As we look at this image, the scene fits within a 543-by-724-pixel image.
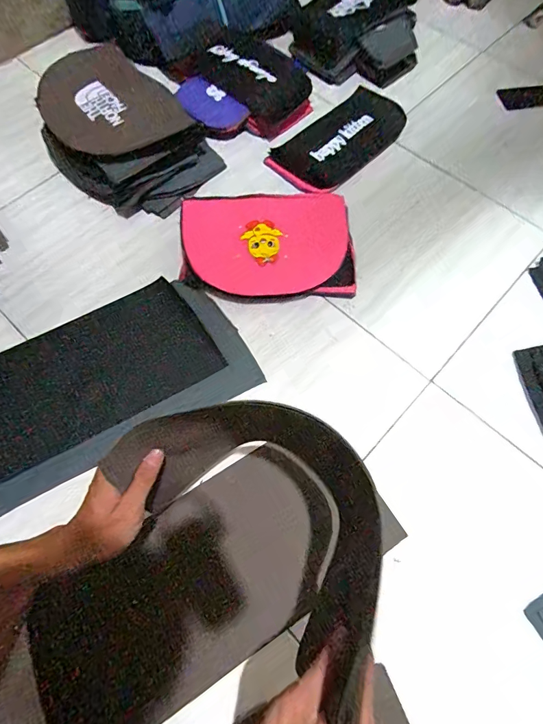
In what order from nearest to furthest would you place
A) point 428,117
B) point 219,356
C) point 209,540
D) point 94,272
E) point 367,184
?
1. point 209,540
2. point 219,356
3. point 94,272
4. point 367,184
5. point 428,117

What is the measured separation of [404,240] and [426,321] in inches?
6.93

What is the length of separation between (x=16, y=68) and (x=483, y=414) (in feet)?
4.094

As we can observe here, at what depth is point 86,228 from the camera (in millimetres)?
760

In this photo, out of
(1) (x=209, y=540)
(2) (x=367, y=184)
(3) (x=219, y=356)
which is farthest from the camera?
(2) (x=367, y=184)

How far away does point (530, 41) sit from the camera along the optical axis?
1023mm

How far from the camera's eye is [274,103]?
0.853 metres

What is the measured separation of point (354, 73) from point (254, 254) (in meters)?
0.631

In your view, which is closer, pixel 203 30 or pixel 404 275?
pixel 404 275

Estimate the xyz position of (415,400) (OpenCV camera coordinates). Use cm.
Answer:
(22.3, 5.9, 61.4)

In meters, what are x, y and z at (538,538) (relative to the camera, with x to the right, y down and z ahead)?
(0.364, 0.241, 0.540)

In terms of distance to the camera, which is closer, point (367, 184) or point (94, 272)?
point (94, 272)

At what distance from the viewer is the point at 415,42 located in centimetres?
97.0

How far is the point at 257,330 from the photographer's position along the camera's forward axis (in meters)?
0.663

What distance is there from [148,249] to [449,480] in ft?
2.091

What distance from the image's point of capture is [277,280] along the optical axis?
67.5cm

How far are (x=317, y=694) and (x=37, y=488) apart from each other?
464 mm

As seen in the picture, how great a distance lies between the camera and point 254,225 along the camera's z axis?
0.709 m

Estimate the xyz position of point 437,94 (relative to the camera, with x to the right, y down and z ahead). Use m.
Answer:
(0.390, -0.631, 0.934)

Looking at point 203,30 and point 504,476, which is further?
point 203,30

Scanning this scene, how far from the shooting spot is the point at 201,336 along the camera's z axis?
67.2cm

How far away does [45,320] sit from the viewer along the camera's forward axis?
2.230ft

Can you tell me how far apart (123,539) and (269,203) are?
593 mm
